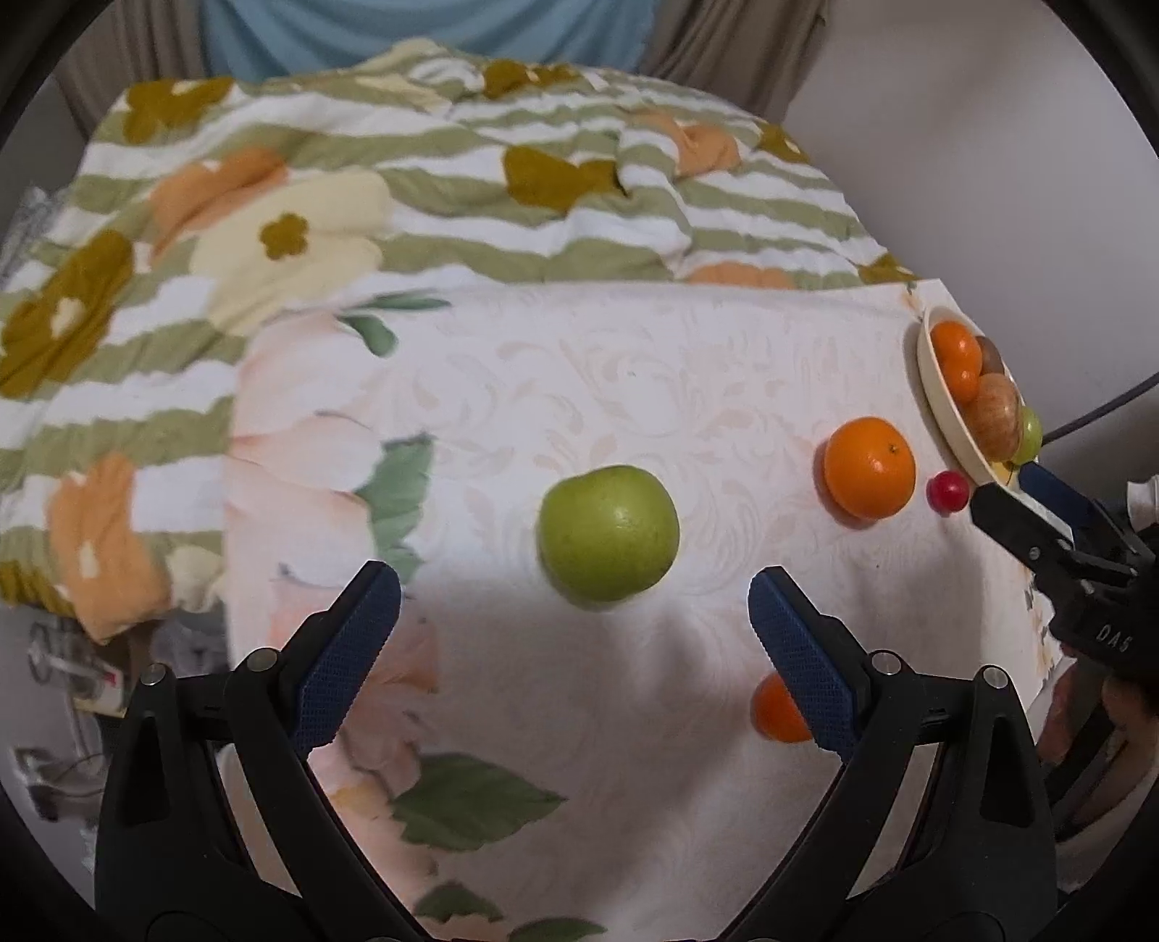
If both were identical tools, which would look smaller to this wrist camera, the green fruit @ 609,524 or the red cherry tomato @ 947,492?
the red cherry tomato
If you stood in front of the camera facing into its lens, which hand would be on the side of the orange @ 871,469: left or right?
left
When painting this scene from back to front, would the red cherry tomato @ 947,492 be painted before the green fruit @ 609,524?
yes
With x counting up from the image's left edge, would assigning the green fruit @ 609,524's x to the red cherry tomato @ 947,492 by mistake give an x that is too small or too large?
too small
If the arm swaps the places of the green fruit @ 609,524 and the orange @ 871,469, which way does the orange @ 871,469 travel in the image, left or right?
left
